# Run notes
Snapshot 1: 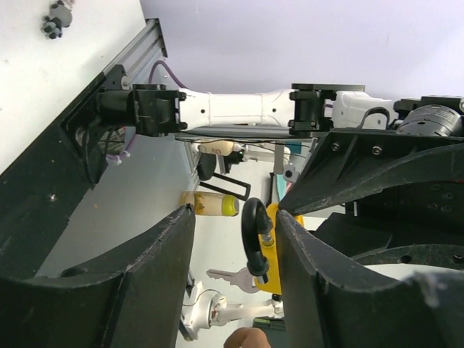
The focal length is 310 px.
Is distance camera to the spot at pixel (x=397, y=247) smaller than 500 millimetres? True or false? true
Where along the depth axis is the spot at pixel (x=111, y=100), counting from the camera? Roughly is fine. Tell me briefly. Looks like 518 millimetres.
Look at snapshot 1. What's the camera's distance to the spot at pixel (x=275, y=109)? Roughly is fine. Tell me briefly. The camera is 528 millimetres from the spot at pixel (x=275, y=109).
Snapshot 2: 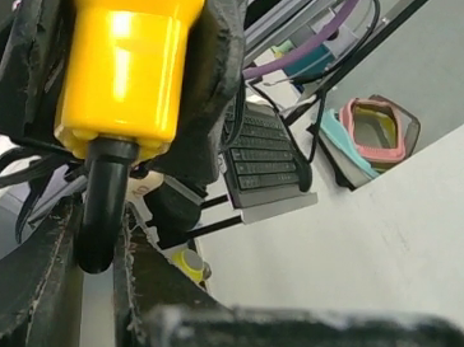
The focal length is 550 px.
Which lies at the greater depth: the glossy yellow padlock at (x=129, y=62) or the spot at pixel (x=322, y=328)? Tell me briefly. The glossy yellow padlock at (x=129, y=62) is further away.
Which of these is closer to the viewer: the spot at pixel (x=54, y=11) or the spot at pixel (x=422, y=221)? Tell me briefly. That would be the spot at pixel (x=54, y=11).
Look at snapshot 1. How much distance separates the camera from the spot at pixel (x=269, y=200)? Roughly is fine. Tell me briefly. Roughly 2886 millimetres.
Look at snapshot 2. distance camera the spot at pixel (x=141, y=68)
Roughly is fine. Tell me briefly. Estimated at 113 millimetres.
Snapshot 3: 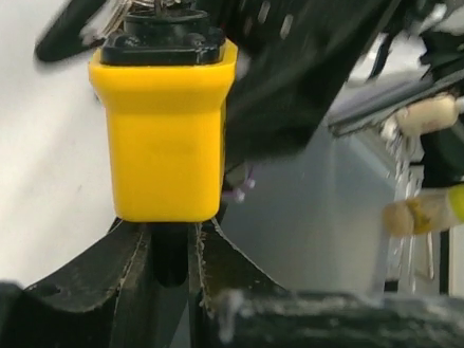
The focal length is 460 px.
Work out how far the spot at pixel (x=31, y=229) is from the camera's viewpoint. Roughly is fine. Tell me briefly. About 482 millimetres.
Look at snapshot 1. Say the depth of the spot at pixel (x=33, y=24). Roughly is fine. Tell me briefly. 407 millimetres.
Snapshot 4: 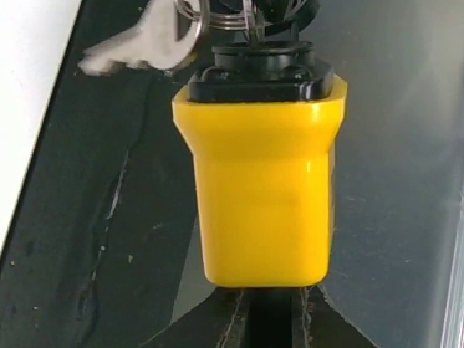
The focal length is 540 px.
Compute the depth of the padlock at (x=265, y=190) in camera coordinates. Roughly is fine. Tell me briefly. 88 millimetres from the camera.
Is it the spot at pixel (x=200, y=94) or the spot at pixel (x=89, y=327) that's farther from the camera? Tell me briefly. The farther one is the spot at pixel (x=89, y=327).
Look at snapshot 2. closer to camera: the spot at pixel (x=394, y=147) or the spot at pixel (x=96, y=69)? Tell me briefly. The spot at pixel (x=96, y=69) is the nearer one.
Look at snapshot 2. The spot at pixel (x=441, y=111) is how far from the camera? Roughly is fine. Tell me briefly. Roughly 2678 millimetres.
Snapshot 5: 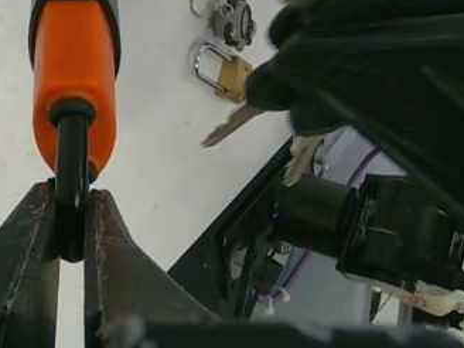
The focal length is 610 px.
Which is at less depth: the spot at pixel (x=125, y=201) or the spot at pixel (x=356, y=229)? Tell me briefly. It's the spot at pixel (x=125, y=201).
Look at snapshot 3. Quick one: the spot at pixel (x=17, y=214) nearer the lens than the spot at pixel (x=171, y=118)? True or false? false
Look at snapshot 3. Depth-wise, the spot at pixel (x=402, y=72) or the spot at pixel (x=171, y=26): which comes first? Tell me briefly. That would be the spot at pixel (x=171, y=26).
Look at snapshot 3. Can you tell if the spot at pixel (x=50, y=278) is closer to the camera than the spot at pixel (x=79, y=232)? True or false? true
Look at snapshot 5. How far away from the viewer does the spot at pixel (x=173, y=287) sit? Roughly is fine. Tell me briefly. It's 88 millimetres away.
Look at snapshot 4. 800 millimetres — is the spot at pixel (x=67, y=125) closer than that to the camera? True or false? true
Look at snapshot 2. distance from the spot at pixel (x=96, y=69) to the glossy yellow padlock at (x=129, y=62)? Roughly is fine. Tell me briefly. About 7 millimetres.
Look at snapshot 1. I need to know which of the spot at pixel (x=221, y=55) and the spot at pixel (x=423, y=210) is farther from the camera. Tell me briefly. The spot at pixel (x=221, y=55) is further away.
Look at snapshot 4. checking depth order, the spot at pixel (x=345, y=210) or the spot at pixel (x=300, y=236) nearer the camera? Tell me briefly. I'd say the spot at pixel (x=300, y=236).
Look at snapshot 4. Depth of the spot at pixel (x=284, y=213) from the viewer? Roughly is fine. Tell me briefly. It's roughly 89 millimetres from the lens.
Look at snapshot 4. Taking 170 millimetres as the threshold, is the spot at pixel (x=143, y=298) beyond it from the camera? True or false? true
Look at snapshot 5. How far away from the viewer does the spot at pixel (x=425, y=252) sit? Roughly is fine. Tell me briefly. 472 millimetres or so.
